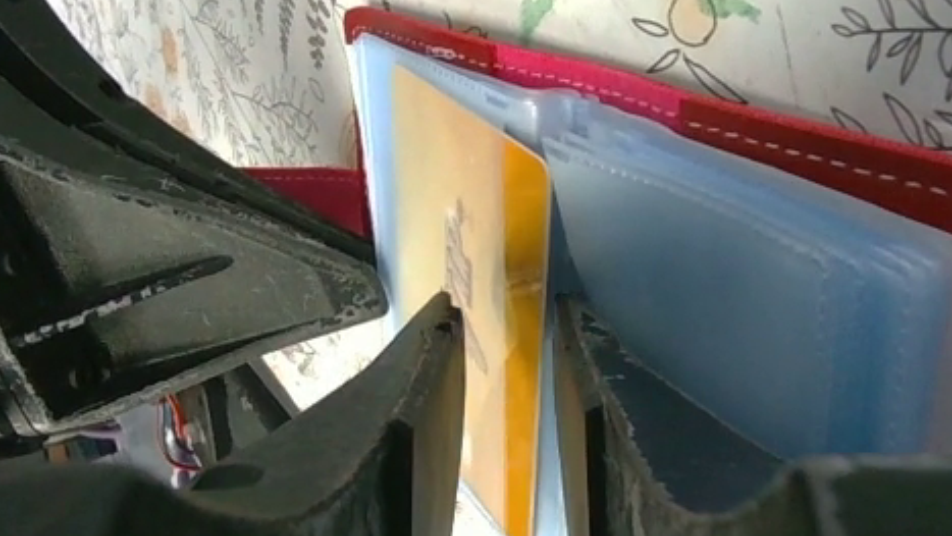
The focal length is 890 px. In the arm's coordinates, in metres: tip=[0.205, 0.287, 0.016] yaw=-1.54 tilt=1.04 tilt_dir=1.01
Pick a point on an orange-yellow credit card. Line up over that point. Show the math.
Orange-yellow credit card: at (465, 176)
Going straight down, the gripper lands at: (521, 305)
Offset right in the picture ~ -0.016 m
Offset up in the picture ~ 0.019 m
Picture right, in the arm's axes = (cos(yaw), sin(yaw)) = (cos(-1.54), sin(-1.54)) = (0.031, -1.000)
Picture up, in the arm's axes = (-sin(yaw), cos(yaw)) = (1.000, 0.031)
Move = offset right * picture right + offset up * picture up = -0.016 * (0.031, -1.000) + 0.019 * (1.000, 0.031) = (0.019, 0.017) m
New position = tip + move = (0.205, 0.287) + (0.019, 0.017) = (0.224, 0.304) m
Distance to move = sqrt(0.019**2 + 0.017**2) = 0.025 m
Lined up before the move (within 0.02 m)? 0.025 >= 0.02, so no
